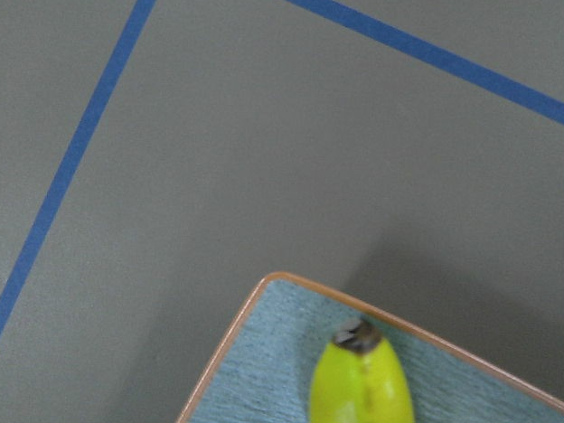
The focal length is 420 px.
**Question:** What's the distance from my viewpoint to the spot at (556,11), in cm?
**Answer:** approximately 21.8 cm

**Question:** Judging from the image, how far is the spot at (360,121) from the spot at (102,322), in cm?
**Answer:** approximately 18.6 cm

**Question:** depth from camera for the spot at (331,174)
[cm]
**Answer:** approximately 22.9 cm

**Question:** Quick one: depth of the spot at (102,322), in cm?
**Answer:** approximately 24.3 cm

